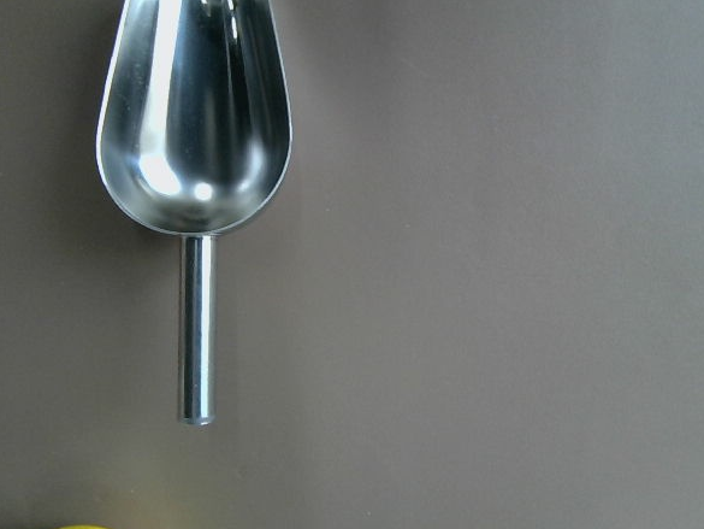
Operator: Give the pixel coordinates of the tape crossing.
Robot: not in the image
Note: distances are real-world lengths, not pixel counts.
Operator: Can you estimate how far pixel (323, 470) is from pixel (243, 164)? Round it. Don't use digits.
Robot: nineteen centimetres
